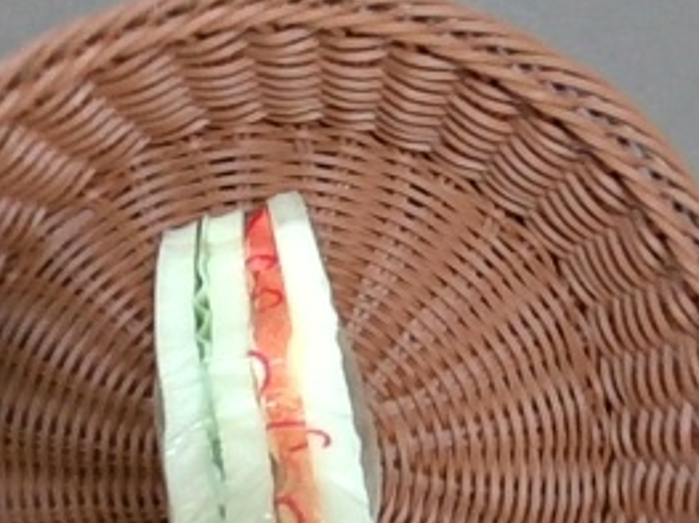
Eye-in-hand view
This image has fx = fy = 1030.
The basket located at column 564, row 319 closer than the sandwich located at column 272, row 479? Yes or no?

no

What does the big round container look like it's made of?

Woven wicker or rattan

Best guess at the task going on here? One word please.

Picking

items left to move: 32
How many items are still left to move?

32 items

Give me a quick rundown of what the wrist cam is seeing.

A round brown woven container sits on a plain grey surface and fills most of the view. Inside it is a pale, layered item that looks like a wrapped sandwich, with an orange-red filling and red squiggly markings. The item runs off the bottom edge of the photo.

